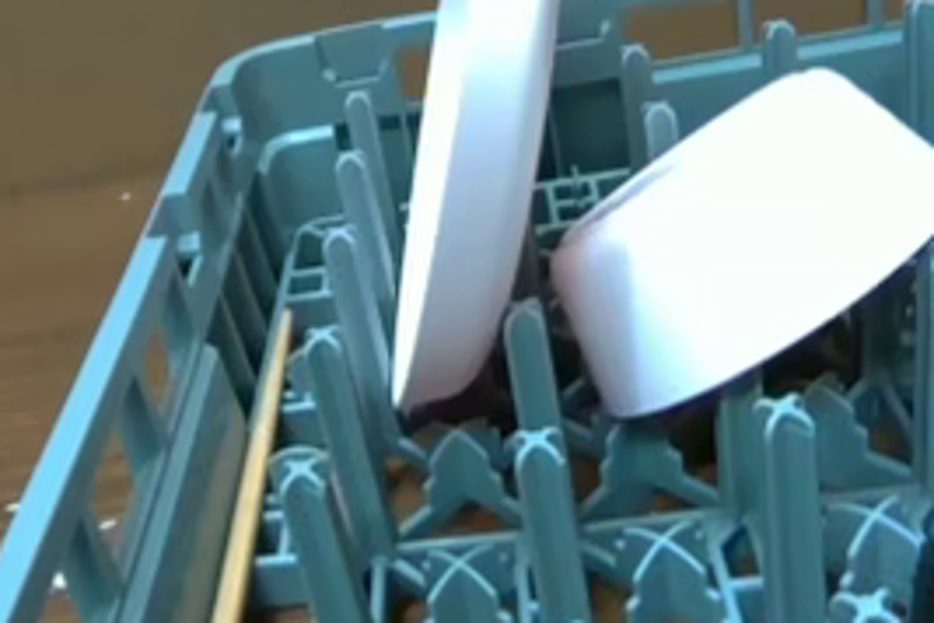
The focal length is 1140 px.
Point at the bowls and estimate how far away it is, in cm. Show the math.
Location: (760, 236)
Endpoints: (582, 345), (908, 128)
Apparent span = √((908 − 582)² + (345 − 128)²) = 392 px
Actual span ≈ 10.2 cm
Distance = focal length × actual span ÷ apparent span = 1140 × 10.2 ÷ 392 = 29.7 cm
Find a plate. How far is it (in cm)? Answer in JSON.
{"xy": [477, 92], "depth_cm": 25.9}
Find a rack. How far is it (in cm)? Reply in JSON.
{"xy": [131, 449], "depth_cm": 30.2}
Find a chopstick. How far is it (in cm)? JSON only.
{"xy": [243, 551], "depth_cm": 33.1}
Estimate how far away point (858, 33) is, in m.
0.46
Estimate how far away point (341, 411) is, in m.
0.30
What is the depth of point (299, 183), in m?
0.50
